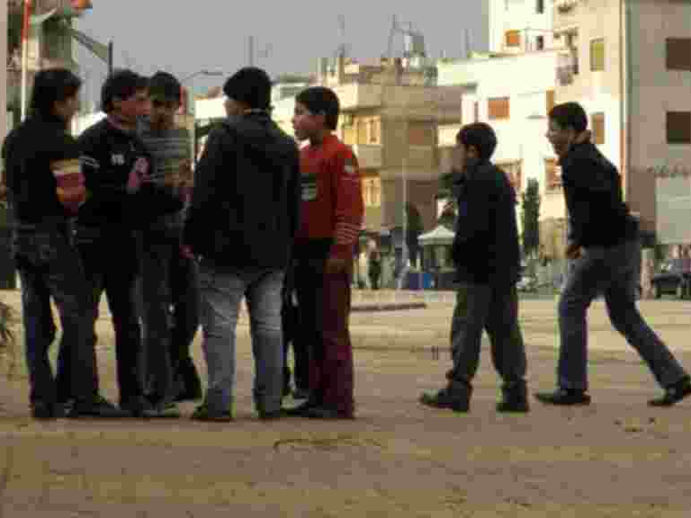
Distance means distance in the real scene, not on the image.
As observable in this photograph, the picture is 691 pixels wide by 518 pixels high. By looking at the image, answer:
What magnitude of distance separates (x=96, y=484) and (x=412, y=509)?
4.36ft

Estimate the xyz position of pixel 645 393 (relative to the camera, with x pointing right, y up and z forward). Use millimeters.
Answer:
(2101, -942, 17120)

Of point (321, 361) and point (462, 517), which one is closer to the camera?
point (462, 517)

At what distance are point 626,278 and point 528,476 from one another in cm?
541

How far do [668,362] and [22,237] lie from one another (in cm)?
446

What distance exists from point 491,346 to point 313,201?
185 centimetres

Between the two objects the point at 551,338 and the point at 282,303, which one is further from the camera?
the point at 551,338

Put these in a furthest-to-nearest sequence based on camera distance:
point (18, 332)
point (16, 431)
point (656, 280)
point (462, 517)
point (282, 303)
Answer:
point (656, 280) > point (18, 332) > point (282, 303) > point (16, 431) > point (462, 517)

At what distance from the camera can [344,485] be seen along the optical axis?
9.59 m

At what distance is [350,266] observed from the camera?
13.8 metres

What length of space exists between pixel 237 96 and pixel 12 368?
4370 millimetres

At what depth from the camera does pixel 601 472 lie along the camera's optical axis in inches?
405

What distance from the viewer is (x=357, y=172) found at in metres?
13.8

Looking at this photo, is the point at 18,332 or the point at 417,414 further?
the point at 18,332

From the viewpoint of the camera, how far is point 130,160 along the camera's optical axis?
13.3 metres

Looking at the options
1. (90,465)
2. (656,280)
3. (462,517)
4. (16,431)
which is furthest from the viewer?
(656,280)

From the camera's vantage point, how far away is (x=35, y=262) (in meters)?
13.0

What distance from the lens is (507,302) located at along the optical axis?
14833 mm

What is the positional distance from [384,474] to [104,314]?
103 ft

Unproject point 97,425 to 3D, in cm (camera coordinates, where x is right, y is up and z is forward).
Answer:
(-126, -85, 1245)

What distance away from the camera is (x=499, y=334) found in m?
14.9

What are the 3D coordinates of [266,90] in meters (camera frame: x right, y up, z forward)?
(-0.43, 0.92, 13.34)

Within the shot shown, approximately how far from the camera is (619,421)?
13.6 m
